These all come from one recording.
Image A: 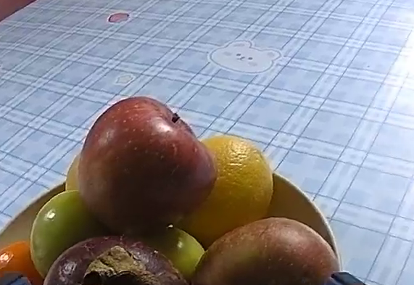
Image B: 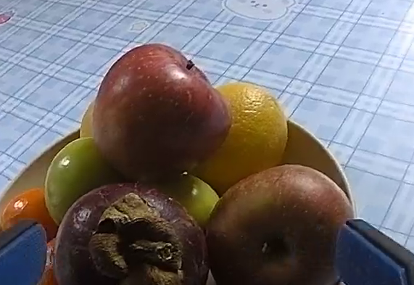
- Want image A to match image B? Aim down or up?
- down
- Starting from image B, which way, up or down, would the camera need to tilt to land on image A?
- up
